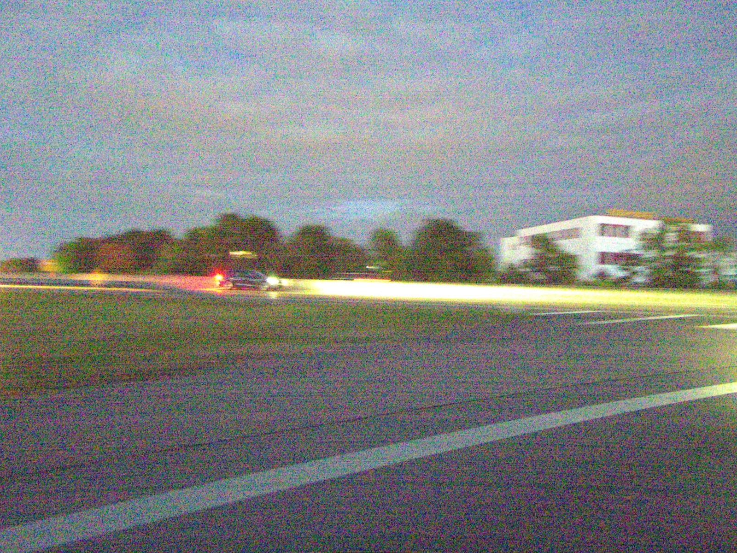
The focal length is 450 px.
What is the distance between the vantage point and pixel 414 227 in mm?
73917

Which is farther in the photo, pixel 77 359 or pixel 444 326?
pixel 444 326

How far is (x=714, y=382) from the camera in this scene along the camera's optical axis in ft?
19.9

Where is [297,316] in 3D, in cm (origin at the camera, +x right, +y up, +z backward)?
(-196, -106, -1254)

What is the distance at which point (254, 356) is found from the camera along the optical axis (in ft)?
22.6

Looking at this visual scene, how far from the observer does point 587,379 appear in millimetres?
5993

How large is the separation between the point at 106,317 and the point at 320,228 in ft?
176

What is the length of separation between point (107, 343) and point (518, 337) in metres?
8.08

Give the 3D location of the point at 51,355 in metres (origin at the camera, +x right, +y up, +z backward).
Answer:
(-4.44, -1.07, -6.44)

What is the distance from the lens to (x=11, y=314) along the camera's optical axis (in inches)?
462

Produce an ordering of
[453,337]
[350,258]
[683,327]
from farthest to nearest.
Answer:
[350,258] > [683,327] > [453,337]

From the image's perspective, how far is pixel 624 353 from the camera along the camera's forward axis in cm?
824

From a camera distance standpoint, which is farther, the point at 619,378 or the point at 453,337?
the point at 453,337

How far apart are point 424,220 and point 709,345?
6273cm

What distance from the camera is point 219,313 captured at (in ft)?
40.7

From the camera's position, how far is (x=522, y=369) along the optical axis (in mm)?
6535

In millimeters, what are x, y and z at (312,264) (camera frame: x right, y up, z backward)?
(-7521, 1558, -61835)

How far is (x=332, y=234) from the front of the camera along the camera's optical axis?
6453cm

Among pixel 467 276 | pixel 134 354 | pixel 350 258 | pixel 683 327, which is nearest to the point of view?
pixel 134 354

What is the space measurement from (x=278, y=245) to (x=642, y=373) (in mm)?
61952

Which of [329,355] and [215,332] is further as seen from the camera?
[215,332]

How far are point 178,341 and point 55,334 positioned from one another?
257 cm

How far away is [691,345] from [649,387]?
503 cm
